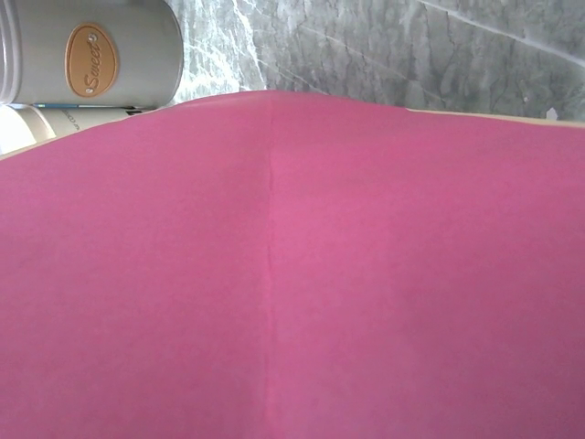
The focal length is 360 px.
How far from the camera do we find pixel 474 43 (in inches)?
7.73

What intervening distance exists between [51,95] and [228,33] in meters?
0.15

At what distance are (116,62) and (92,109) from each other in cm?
5.8

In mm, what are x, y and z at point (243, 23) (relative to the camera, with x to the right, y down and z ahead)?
(-39, -162, 290)

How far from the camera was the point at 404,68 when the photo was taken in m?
0.22

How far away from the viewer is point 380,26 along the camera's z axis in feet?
0.74

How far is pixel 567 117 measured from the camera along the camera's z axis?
0.589 feet

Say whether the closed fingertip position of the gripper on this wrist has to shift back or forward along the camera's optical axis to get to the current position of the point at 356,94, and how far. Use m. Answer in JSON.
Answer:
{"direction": "forward", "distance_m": 0.095}

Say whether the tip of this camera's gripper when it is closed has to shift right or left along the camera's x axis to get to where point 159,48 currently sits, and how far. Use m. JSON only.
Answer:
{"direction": "left", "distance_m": 0.113}

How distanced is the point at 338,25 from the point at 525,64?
0.388 ft

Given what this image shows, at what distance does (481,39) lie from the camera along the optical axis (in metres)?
0.19

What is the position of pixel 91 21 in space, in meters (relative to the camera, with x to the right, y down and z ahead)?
(-0.155, -0.155, 0.274)

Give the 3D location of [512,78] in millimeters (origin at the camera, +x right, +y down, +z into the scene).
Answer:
(118, -77, 190)

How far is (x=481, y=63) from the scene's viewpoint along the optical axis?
0.644 feet

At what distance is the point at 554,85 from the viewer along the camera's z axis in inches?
7.08

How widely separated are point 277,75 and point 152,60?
0.12 m

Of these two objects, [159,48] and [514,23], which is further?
[159,48]

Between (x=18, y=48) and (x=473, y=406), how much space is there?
32.2 cm

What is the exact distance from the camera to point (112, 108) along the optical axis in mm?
344

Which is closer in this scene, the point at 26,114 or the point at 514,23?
the point at 514,23

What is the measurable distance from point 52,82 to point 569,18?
1.096 feet

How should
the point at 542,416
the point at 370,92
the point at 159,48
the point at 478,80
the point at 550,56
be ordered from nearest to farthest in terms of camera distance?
1. the point at 542,416
2. the point at 550,56
3. the point at 478,80
4. the point at 370,92
5. the point at 159,48

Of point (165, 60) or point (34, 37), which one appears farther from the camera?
point (165, 60)

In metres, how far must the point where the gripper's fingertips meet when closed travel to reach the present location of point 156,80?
0.27

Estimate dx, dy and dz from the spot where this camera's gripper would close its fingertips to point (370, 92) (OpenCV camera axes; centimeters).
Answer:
(5.9, -10.4, 8.9)

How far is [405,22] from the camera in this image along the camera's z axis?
215 mm

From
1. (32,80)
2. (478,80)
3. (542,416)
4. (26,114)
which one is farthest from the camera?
(26,114)
